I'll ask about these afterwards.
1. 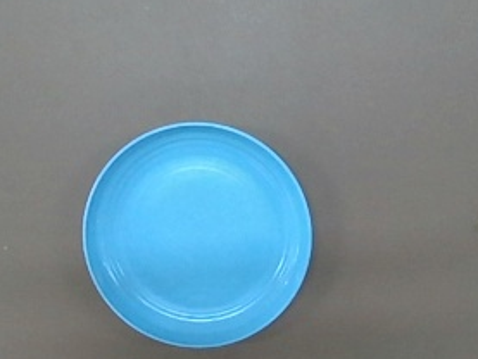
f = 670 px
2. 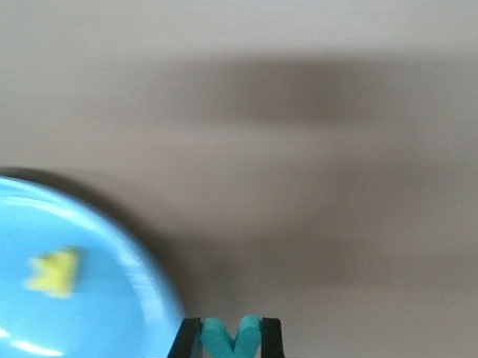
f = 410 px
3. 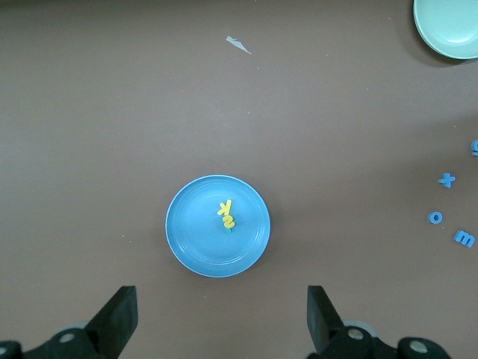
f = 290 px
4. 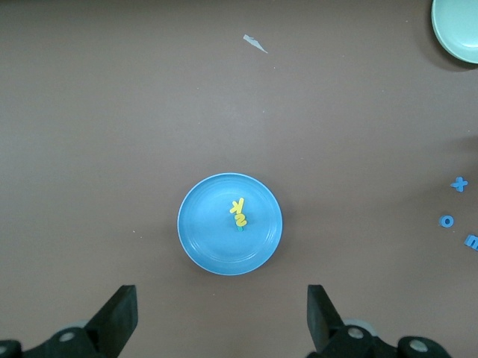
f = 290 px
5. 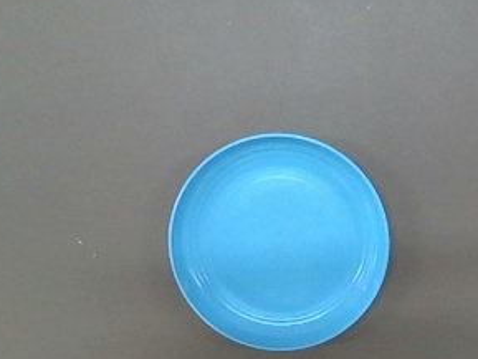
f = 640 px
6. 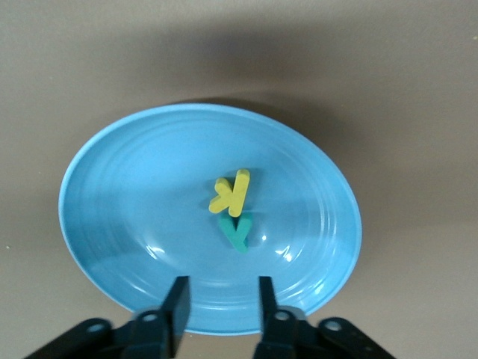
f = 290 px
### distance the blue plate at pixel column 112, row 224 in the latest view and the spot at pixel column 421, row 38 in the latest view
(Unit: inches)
8.6 inches

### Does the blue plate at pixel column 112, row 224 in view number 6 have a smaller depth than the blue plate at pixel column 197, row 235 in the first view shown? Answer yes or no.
yes

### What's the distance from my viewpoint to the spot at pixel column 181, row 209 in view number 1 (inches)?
23.3 inches

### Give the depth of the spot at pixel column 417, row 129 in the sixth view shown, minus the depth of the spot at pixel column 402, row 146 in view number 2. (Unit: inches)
-1.0 inches

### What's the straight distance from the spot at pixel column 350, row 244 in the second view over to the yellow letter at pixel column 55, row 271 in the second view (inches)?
6.7 inches

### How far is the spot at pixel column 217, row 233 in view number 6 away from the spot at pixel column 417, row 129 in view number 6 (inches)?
5.7 inches

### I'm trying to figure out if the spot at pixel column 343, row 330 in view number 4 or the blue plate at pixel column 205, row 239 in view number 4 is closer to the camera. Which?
the spot at pixel column 343, row 330 in view number 4

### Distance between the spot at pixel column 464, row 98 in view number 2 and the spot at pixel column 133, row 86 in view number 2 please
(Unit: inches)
6.2 inches

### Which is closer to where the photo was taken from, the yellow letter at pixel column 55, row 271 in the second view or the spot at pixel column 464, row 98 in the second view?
the spot at pixel column 464, row 98 in the second view

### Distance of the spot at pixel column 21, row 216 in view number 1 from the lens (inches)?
23.5 inches

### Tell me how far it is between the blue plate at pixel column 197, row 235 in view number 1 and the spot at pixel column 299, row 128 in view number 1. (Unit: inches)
5.1 inches

